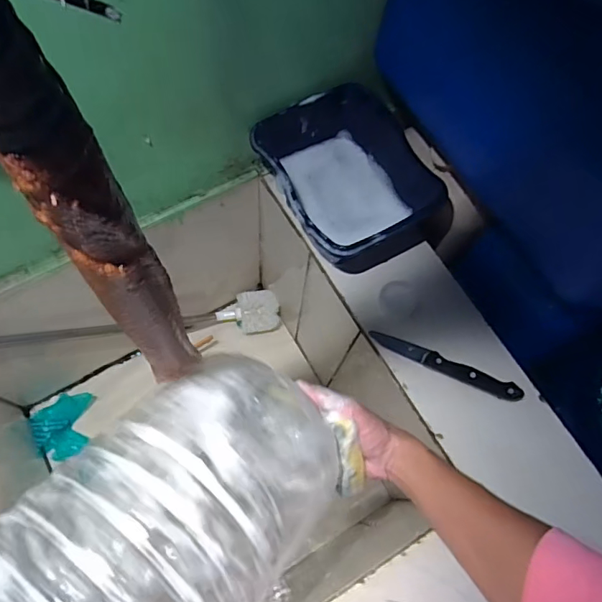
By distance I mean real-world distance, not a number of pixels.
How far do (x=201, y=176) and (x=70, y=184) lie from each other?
0.469 meters

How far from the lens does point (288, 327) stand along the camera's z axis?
0.955 metres

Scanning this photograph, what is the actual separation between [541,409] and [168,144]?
0.510m

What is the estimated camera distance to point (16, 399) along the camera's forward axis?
830mm

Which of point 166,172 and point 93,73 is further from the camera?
point 166,172

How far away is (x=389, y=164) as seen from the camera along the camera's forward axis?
2.033ft

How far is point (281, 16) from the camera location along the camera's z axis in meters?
0.496

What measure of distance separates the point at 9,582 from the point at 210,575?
121 mm

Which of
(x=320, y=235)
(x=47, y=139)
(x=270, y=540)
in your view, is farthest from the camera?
(x=320, y=235)

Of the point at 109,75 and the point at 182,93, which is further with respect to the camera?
the point at 182,93

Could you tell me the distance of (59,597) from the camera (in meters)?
0.280

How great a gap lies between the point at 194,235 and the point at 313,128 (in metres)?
0.388

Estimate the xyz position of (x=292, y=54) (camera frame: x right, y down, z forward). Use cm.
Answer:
(-0.9, -26.9, 54.6)

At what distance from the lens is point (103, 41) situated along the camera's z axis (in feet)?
1.316

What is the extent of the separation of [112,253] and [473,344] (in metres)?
0.474

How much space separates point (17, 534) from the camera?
308 mm

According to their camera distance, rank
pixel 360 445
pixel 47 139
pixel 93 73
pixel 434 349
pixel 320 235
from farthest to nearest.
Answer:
pixel 434 349, pixel 320 235, pixel 360 445, pixel 93 73, pixel 47 139

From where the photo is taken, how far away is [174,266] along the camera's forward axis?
0.946 m

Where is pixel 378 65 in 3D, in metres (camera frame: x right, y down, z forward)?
(0.089, -0.273, 0.583)

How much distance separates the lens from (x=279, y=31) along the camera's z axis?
0.512 m

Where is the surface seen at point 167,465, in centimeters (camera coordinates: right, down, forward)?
(-9.6, 11.7, 34.7)

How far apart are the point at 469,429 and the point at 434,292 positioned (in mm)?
165

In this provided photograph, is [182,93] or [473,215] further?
[473,215]
